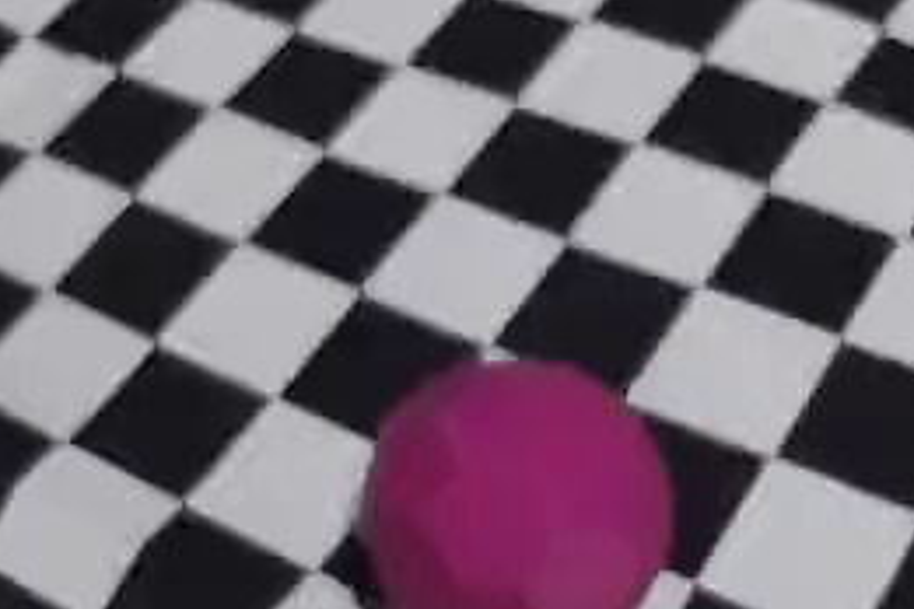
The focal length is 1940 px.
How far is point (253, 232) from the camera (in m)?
0.263
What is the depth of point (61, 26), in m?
0.293
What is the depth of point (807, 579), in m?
0.225
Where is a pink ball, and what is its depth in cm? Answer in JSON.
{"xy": [520, 509], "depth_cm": 19.7}
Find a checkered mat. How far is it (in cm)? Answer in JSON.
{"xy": [828, 47], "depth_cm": 28.7}
